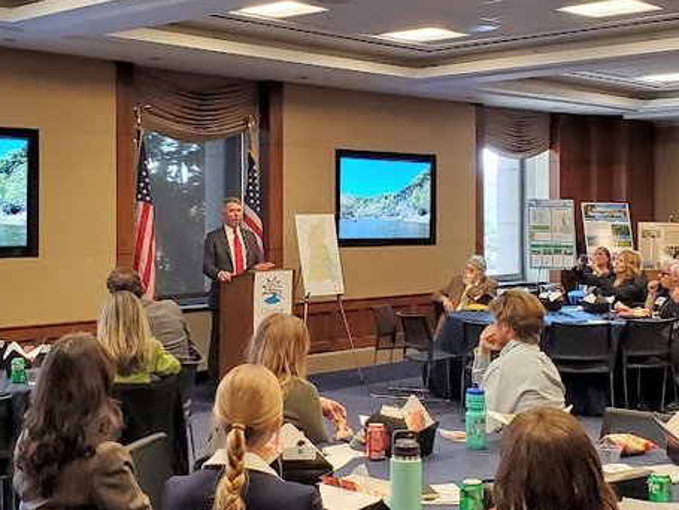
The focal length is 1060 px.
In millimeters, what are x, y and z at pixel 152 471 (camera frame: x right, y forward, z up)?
(-685, 3935, -792)

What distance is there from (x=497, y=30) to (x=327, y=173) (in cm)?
313

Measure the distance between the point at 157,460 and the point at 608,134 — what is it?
1296 centimetres

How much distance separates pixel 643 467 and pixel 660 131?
13948 millimetres

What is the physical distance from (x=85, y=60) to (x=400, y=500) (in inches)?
294

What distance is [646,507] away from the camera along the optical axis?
3122 millimetres

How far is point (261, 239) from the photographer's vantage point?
10.9 meters

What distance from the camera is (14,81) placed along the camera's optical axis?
355 inches

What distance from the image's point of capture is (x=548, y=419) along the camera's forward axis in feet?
6.85

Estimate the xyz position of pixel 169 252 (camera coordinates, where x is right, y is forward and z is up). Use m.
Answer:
(-1.79, 11.16, 0.03)

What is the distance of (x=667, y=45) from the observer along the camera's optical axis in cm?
954

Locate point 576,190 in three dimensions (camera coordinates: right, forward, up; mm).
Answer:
(3445, 15383, 953)

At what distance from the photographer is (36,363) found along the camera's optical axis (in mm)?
6174

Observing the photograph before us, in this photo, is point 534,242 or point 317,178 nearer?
point 317,178

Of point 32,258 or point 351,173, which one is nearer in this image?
point 32,258

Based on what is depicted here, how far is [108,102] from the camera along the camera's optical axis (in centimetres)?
977

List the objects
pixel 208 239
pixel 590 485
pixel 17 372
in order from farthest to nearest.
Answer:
pixel 208 239 → pixel 17 372 → pixel 590 485

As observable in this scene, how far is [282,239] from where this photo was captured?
11258mm

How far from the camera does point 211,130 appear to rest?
10.7 m

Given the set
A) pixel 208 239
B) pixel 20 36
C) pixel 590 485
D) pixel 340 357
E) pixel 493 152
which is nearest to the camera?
pixel 590 485

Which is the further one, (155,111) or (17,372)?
(155,111)

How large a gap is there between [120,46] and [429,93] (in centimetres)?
463

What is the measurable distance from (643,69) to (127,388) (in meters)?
8.32
